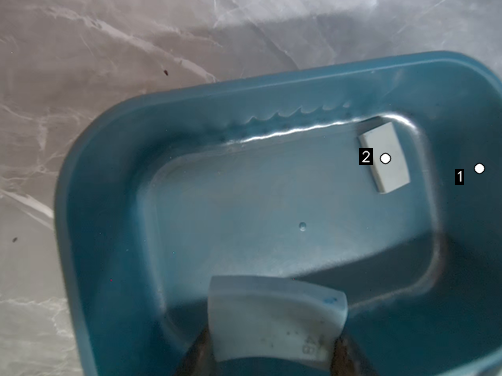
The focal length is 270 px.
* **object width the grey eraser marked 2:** 27 millimetres
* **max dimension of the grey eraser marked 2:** 45 millimetres
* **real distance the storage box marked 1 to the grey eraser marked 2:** 58 millimetres
